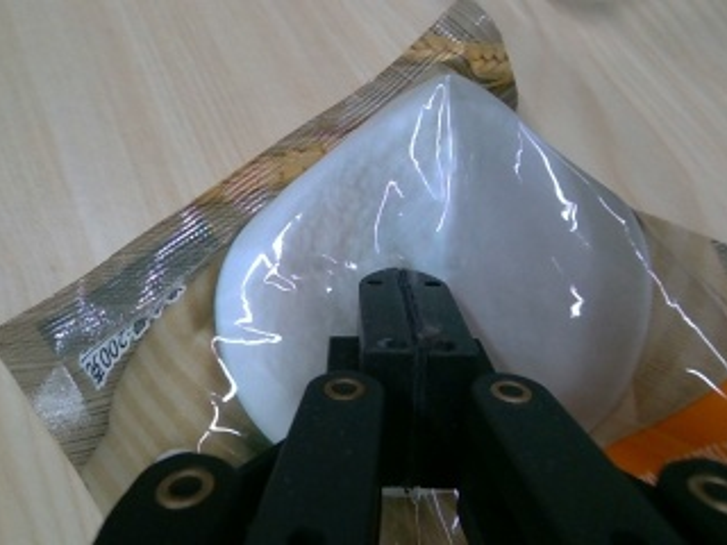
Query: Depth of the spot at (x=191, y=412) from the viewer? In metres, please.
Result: 0.095 m.
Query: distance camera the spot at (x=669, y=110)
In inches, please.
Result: It's roughly 5.8 in from the lens.
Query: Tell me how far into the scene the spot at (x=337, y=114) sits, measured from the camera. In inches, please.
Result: 5.7 in from the camera.
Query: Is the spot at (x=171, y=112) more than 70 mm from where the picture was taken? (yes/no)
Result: yes
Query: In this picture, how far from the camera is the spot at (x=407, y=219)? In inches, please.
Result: Depth: 4.1 in.
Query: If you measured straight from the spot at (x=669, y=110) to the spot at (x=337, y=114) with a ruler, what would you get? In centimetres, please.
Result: Estimated: 9.7 cm.
